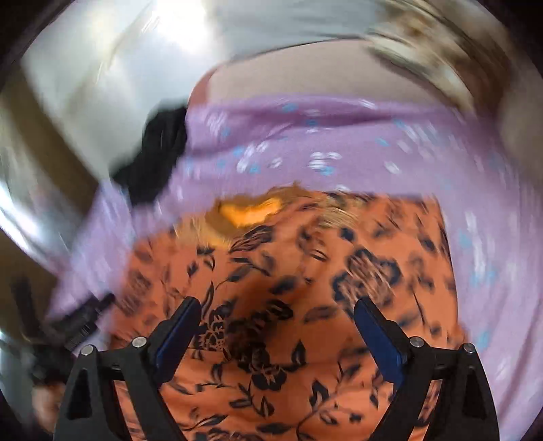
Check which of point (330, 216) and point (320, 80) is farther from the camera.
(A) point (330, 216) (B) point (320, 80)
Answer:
B
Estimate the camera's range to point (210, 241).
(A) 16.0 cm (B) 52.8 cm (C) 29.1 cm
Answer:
C
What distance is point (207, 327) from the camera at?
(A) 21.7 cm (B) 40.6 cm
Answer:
A
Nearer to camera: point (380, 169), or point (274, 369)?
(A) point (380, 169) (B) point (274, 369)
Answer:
B
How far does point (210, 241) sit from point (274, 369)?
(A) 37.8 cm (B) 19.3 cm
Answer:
B
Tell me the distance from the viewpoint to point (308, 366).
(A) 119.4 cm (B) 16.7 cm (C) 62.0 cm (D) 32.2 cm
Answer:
B
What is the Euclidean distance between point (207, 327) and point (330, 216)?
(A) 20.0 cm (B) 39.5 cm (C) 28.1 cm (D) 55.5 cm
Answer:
A
